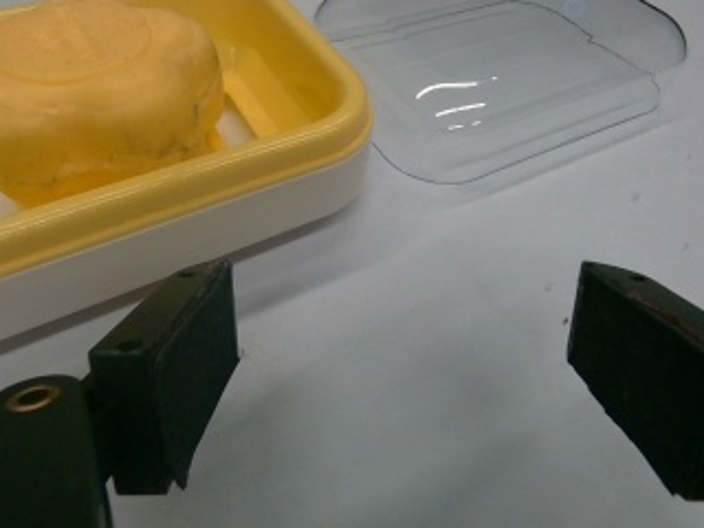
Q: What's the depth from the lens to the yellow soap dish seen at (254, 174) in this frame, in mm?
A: About 110 mm.
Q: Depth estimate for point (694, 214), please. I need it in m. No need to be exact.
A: About 0.16 m.
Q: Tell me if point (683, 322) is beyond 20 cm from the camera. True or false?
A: False.
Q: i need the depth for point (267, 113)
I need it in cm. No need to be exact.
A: About 16 cm.
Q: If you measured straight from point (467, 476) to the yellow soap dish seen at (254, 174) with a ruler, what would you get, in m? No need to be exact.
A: About 0.08 m.
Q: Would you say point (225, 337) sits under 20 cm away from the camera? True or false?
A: True.
